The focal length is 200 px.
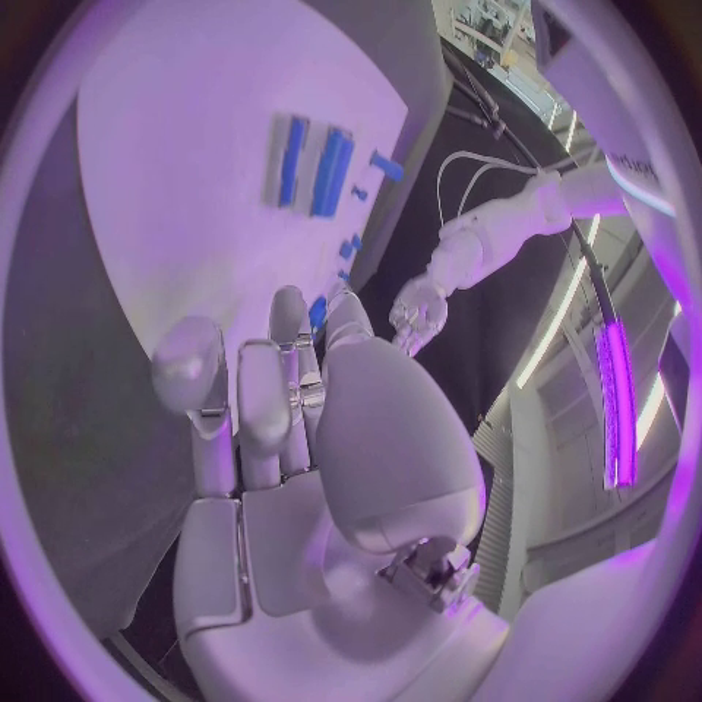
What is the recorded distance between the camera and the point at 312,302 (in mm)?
333

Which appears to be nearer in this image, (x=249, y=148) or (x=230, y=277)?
(x=249, y=148)

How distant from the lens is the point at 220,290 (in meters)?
0.132

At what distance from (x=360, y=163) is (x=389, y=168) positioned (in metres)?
0.040

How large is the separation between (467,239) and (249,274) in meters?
0.367

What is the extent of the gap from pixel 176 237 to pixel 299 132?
88mm

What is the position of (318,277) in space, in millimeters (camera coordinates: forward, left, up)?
(298, 40, 91)

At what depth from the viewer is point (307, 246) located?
219 millimetres

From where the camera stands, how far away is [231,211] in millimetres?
104

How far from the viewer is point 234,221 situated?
0.111 meters

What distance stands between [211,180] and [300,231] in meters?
0.118

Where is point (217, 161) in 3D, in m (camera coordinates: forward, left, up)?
(0.075, 0.069, 0.082)

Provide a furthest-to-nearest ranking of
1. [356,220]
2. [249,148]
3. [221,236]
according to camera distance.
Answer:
[356,220]
[221,236]
[249,148]

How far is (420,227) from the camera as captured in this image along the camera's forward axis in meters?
0.676

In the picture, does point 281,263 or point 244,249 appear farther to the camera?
point 281,263

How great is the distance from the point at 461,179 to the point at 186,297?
32.44 inches

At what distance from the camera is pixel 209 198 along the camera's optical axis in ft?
0.277

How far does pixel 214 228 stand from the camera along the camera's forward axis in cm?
9.9

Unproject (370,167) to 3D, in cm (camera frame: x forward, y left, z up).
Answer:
(23.0, -3.8, 20.5)

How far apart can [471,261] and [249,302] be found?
37.1cm

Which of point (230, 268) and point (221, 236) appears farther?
point (230, 268)

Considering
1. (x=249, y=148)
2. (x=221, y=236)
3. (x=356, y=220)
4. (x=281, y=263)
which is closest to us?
(x=249, y=148)

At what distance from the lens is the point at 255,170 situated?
0.101 metres
